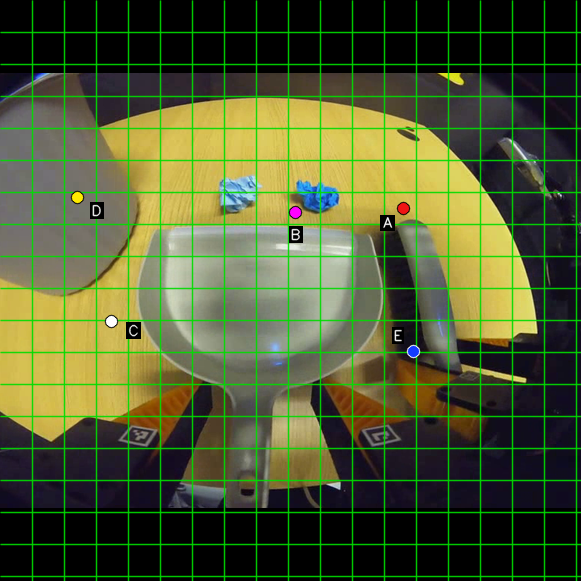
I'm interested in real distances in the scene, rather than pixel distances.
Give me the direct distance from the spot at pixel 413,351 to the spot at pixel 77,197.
0.36 meters.

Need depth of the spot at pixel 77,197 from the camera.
0.13 meters.

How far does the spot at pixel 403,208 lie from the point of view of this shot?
0.30 meters.

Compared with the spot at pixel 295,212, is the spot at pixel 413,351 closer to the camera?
Yes.

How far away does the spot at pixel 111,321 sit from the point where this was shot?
0.21 meters.

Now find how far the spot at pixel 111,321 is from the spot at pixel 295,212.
0.25 meters.

